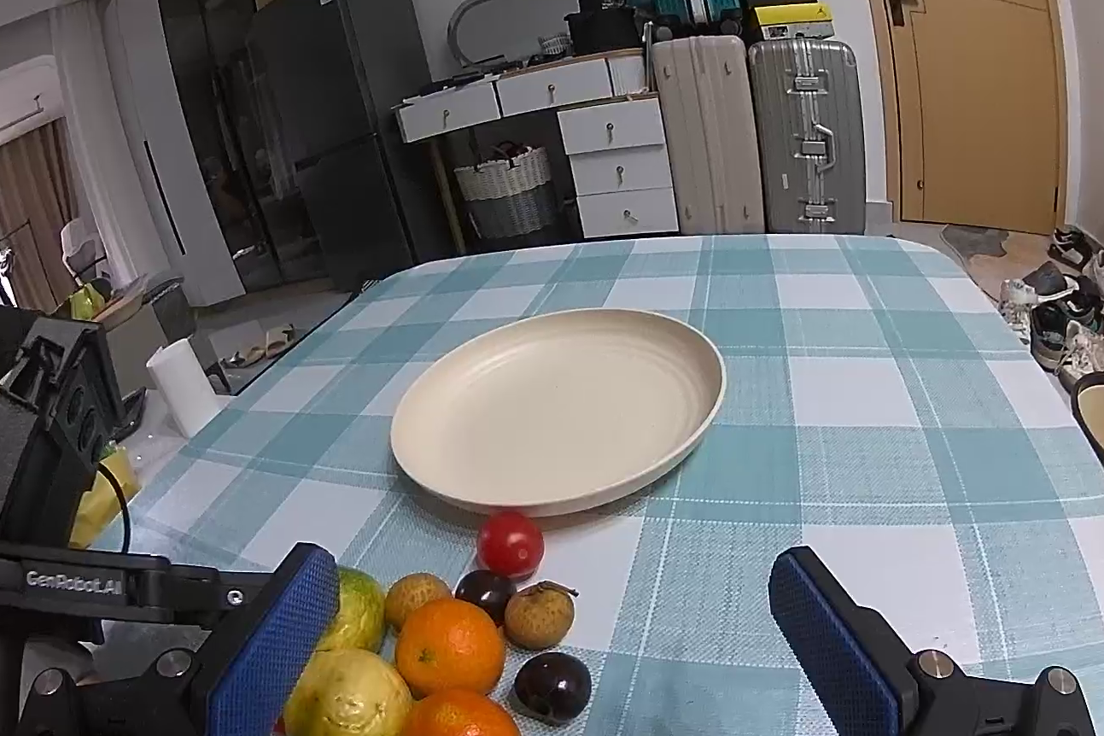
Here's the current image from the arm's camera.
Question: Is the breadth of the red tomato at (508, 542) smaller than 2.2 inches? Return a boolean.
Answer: true

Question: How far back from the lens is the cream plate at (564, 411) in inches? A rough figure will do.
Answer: 13 inches

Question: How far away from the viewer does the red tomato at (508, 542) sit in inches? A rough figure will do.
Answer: 9 inches

